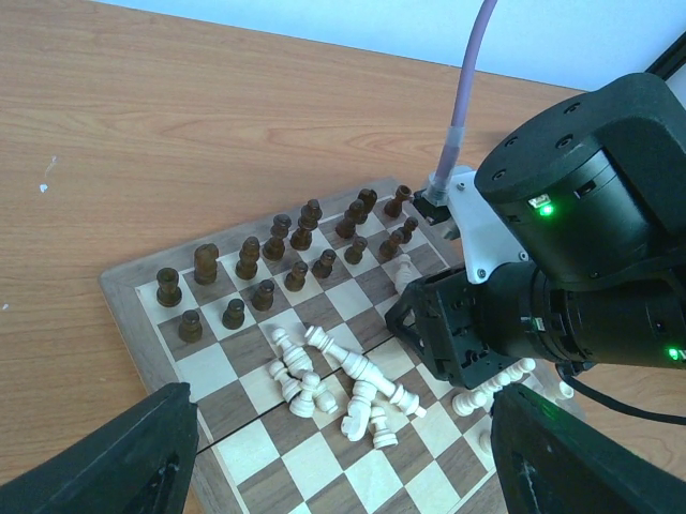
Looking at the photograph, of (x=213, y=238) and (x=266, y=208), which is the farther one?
(x=266, y=208)

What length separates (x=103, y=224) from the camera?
34.0 cm

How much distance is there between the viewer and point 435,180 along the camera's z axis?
0.250m

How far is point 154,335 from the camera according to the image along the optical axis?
28.2 cm

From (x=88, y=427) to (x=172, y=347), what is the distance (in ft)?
0.226

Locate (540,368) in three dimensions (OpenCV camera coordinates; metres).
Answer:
(0.176, 0.097, 0.363)

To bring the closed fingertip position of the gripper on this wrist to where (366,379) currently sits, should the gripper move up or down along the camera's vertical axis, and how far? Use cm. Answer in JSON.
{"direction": "down", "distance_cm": 5.1}

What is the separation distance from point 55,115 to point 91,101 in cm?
3.7

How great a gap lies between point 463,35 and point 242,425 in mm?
643

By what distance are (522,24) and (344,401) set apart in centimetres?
64.9

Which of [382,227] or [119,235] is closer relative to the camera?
[119,235]

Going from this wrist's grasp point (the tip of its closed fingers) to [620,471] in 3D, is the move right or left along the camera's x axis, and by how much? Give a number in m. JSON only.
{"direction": "right", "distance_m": 0.036}

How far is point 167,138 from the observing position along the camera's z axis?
40.8cm

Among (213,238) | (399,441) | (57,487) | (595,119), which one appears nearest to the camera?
(57,487)

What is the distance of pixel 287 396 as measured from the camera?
275 millimetres

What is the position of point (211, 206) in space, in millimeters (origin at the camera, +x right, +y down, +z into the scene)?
(-116, -48, 381)

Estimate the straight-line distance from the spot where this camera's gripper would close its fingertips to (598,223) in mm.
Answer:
118

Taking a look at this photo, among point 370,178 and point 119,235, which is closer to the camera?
point 119,235

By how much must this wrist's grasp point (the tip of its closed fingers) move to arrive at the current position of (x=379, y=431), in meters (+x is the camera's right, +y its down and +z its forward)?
(0.026, 0.082, 0.188)

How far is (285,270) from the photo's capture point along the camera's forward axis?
1.116 feet

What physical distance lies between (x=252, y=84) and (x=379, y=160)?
175 mm

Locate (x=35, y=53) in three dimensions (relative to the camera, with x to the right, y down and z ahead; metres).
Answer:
(-0.305, -0.206, 0.417)

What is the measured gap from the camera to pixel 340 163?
46.1cm

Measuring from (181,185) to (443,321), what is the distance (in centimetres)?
27.0

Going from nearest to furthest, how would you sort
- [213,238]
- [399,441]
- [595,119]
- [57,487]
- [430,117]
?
[57,487] → [595,119] → [399,441] → [213,238] → [430,117]

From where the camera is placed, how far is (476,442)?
0.310 m

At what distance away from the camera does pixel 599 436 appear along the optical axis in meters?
0.066
